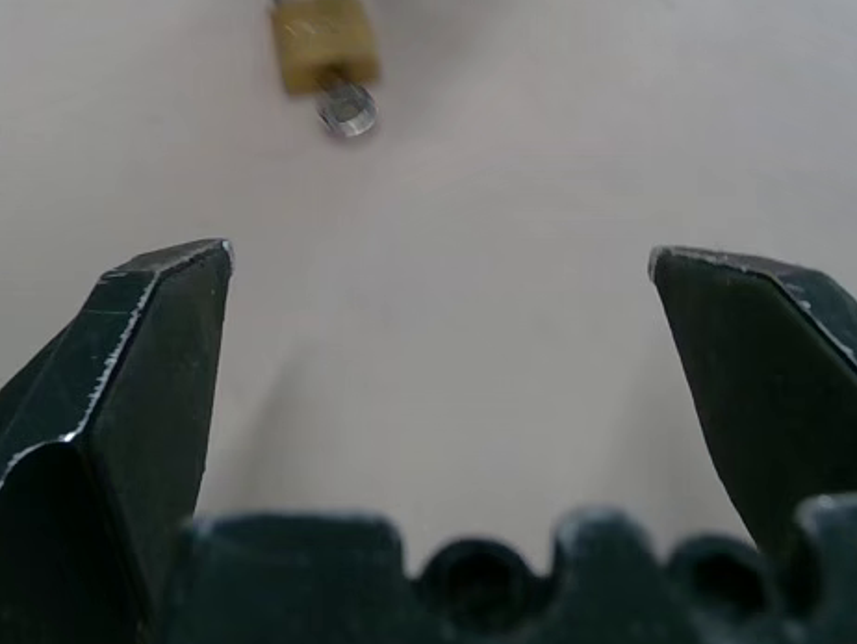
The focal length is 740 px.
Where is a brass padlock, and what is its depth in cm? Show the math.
Pixel: (323, 39)
Endpoints: (277, 57), (373, 38)
Span in pixels = √((373 − 277)² + (57 − 38)²) = 98 px
Physical span ≈ 2.4 cm
Depth = focal length × physical span / span in pixels = 740 × 2.4 / 98 = 18.1 cm
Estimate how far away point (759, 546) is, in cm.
7.9
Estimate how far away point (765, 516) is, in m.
0.08
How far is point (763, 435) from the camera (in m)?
0.08
